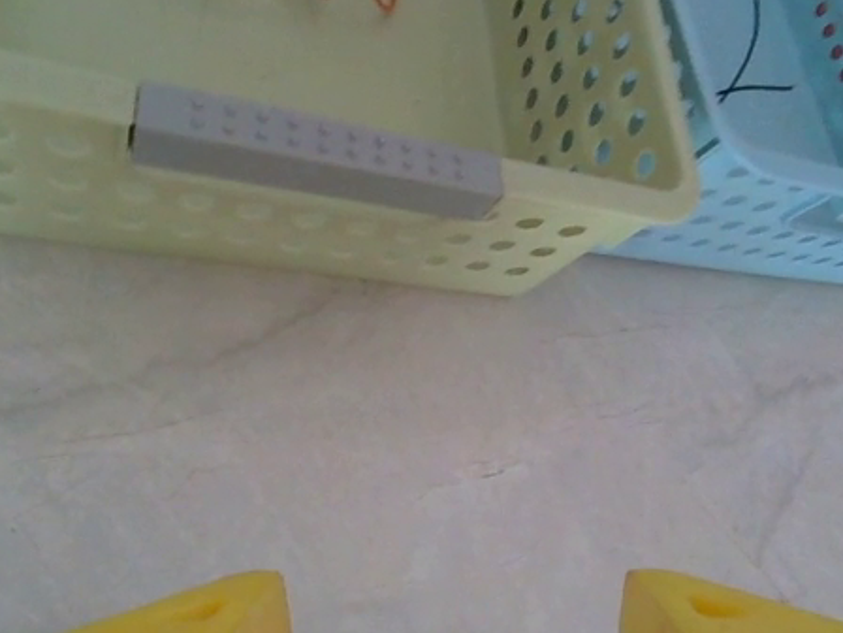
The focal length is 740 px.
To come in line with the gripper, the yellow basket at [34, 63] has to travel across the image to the right.
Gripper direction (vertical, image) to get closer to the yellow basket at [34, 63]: up.
